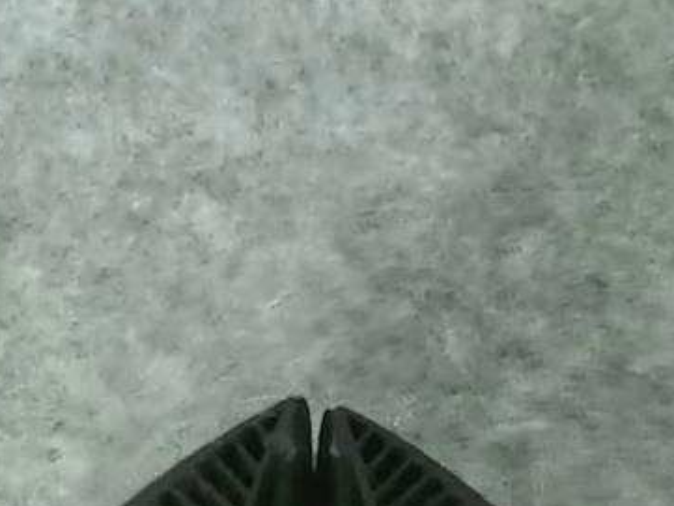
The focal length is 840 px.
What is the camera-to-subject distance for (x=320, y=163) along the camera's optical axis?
161mm

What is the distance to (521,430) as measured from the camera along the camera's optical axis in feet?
0.514

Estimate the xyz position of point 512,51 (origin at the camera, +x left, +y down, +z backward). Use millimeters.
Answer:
(-34, -39, -162)

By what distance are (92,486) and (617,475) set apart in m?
0.098

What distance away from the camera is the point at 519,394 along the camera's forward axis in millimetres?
157

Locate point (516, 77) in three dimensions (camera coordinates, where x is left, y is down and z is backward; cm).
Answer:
(-3.4, -3.4, -16.2)

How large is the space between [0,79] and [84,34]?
1.8 cm

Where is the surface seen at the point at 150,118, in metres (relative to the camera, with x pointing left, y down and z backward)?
(0.035, -0.025, -0.162)

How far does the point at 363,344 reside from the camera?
6.24 inches

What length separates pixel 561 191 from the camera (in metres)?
0.160

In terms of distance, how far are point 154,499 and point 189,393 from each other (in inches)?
2.22

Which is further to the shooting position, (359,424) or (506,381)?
(506,381)

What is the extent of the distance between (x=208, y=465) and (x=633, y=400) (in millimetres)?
87

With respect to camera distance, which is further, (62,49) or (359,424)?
(62,49)

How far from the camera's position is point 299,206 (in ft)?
0.527

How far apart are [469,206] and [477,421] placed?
4.1 cm

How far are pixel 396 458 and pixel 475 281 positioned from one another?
0.052 m

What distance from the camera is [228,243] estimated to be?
160 mm

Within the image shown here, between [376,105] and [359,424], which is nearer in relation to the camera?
[359,424]

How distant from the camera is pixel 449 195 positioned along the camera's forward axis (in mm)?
160

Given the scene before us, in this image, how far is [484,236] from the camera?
16.0 cm
